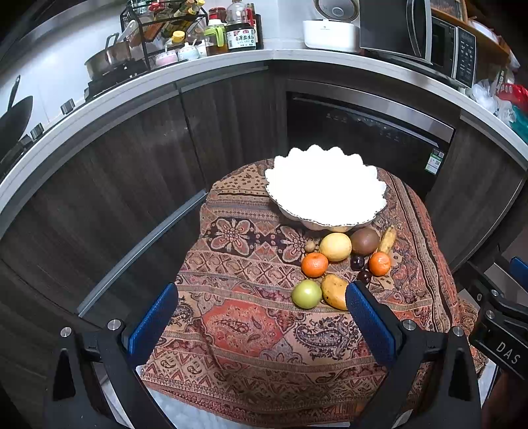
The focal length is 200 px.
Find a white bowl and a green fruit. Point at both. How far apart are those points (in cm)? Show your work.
White bowl: at (310, 185), depth ≈ 50.9 cm
Green fruit: at (307, 294), depth ≈ 29.7 cm
Offset in the image plane ≈ 21.7 cm
Depth offset = 50.9 − 29.7 = 21.2 cm
Distance = √(offset in the image plane² + depth offset²) = √(21.7² + 21.2²) = 30.3 cm
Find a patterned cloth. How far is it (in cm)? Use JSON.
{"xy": [237, 352], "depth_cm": 27.5}
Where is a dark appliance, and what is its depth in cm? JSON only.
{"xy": [395, 137], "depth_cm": 49.4}
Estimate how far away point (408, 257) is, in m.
0.350
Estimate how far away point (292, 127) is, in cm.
73.3
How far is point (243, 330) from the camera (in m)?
0.298
